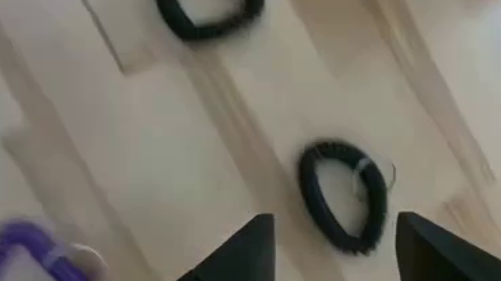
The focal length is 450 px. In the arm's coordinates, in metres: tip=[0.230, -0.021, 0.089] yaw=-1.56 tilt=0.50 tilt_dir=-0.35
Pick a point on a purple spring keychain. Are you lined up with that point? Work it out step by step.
Purple spring keychain: at (18, 233)
Where the gripper would land: (284, 226)
Offset right in the image ~ -0.113 m
Offset up in the image ~ -0.002 m
Image right, in the arm's axes = (cos(yaw), sin(yaw)) = (cos(-1.56), sin(-1.56)) = (0.011, -1.000)
Image up, in the arm's axes = (-sin(yaw), cos(yaw)) = (1.000, 0.011)
Move = offset right * image right + offset up * image up = -0.113 * (0.011, -1.000) + (-0.002) * (1.000, 0.011) = (-0.003, 0.113) m
Target = tip + move = (0.230, -0.021) + (-0.003, 0.113) = (0.227, 0.092) m
Length of the move = sqrt((-0.003)**2 + 0.113**2) = 0.113 m
Lined up (within 0.02 m)? 0.113 >= 0.02, so no
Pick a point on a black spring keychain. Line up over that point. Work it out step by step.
Black spring keychain: at (329, 149)
Where the gripper would land: (284, 226)
Offset right in the image ~ 0.021 m
Offset up in the image ~ 0.038 m
Image right, in the arm's axes = (cos(yaw), sin(yaw)) = (cos(-1.56), sin(-1.56)) = (0.011, -1.000)
Image up, in the arm's axes = (-sin(yaw), cos(yaw)) = (1.000, 0.011)
Move = offset right * image right + offset up * image up = 0.021 * (0.011, -1.000) + 0.038 * (1.000, 0.011) = (0.038, -0.021) m
Target = tip + move = (0.230, -0.021) + (0.038, -0.021) = (0.268, -0.042) m
Length of the move = sqrt(0.038**2 + (-0.021)**2) = 0.043 m
Lined up to begin with (within 0.02 m)? 0.043 >= 0.02, so no
